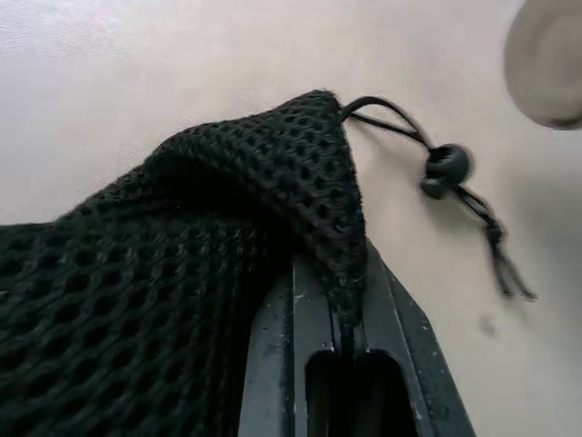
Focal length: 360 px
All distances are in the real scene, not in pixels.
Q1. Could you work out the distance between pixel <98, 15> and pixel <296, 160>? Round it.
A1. 8 cm.

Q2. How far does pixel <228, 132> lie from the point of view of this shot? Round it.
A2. 8 cm.

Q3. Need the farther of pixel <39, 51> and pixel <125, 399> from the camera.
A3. Pixel <39, 51>.

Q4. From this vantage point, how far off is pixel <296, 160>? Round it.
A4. 7 cm.

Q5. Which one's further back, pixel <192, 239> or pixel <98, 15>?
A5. Pixel <98, 15>.

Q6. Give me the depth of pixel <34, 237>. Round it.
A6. 6 cm.

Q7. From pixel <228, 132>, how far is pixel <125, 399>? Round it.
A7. 5 cm.

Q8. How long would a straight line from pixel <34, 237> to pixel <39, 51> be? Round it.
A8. 6 cm.

